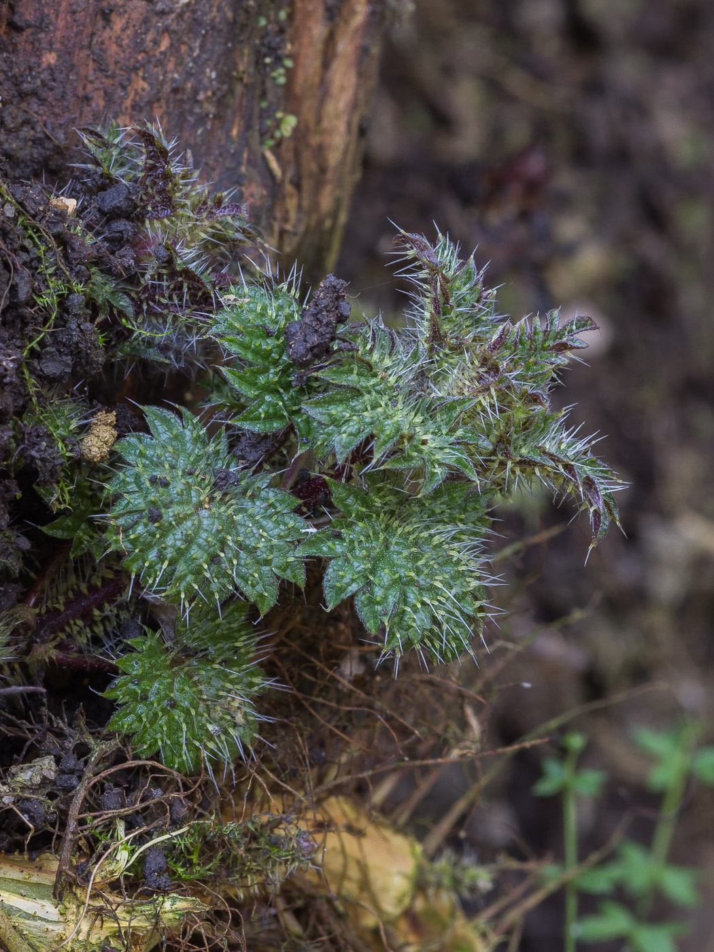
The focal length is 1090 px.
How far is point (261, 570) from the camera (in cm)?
12.0
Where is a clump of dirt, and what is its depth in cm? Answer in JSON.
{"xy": [318, 323], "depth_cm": 12.1}
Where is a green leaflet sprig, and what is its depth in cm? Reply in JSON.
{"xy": [199, 517], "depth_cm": 11.9}
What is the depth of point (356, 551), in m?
0.119
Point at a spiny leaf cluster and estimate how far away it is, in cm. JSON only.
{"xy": [192, 691], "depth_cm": 12.3}
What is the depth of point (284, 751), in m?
0.138
